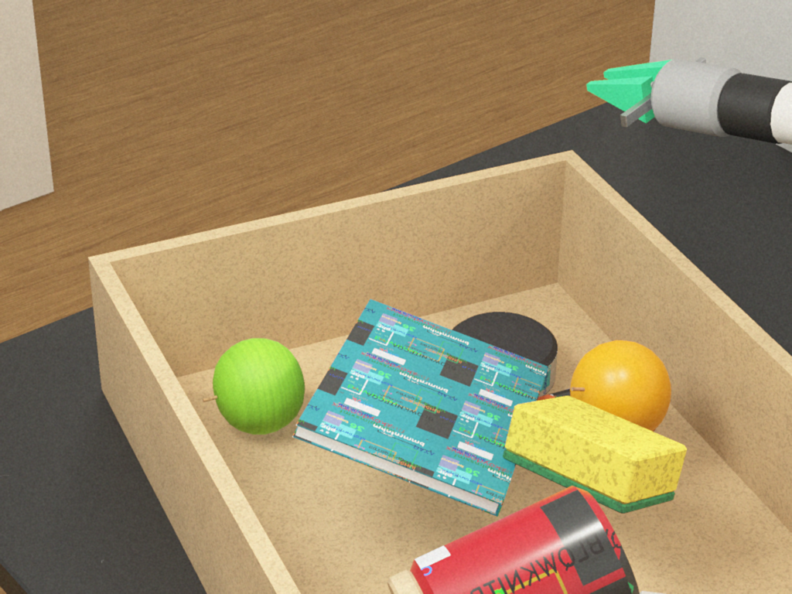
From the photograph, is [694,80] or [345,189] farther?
[345,189]

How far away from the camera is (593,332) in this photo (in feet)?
4.719

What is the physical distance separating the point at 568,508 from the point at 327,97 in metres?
2.142

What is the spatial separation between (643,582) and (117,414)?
41.2 cm

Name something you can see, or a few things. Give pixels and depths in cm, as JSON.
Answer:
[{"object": "book", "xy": [422, 405], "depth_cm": 121.4}]

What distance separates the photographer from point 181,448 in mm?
1165

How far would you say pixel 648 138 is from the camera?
1710 millimetres

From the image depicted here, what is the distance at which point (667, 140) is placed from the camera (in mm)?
1707

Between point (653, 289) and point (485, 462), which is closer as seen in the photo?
point (485, 462)

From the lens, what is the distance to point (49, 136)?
3.005 m

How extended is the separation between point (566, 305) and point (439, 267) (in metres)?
0.114

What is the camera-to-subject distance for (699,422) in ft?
4.355

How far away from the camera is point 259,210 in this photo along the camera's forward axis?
2.814 metres

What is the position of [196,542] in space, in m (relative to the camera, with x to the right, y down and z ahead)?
(-0.131, 0.162, 1.186)

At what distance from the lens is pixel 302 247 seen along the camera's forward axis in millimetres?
1369

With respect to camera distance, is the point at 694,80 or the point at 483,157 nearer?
the point at 694,80

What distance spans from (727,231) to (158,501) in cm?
58.4

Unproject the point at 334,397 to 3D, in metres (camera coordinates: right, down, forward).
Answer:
(-0.041, 0.066, 1.189)
